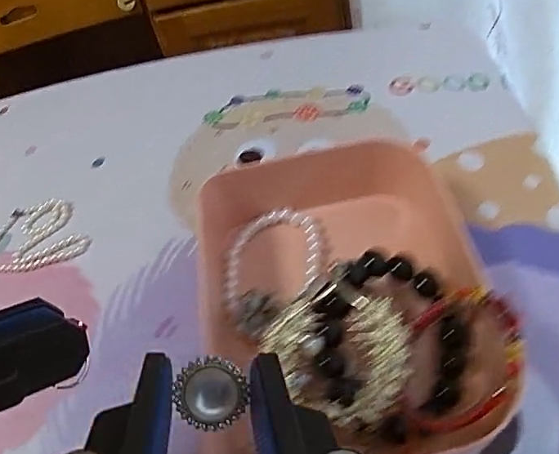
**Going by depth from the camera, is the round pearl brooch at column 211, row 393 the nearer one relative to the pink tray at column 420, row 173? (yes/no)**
Yes.

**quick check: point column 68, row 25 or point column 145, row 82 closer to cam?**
Point column 145, row 82.

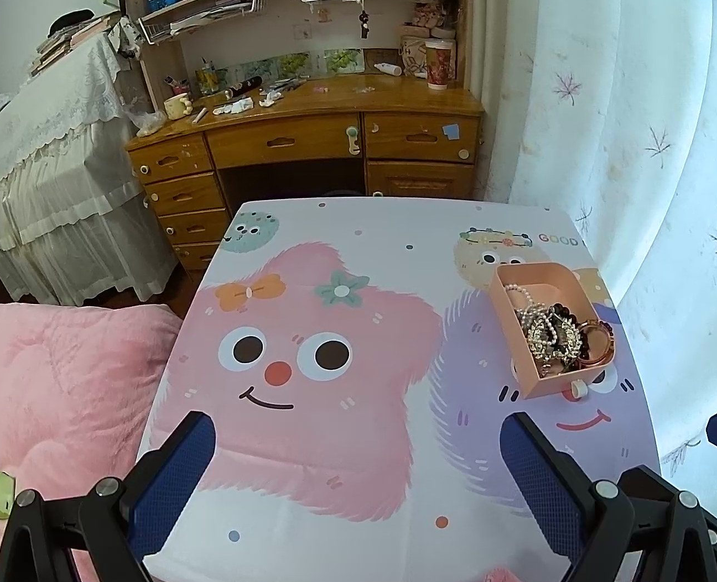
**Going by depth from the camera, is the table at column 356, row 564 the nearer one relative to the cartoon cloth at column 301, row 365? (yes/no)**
Yes.

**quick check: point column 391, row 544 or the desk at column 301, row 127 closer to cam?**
Point column 391, row 544.

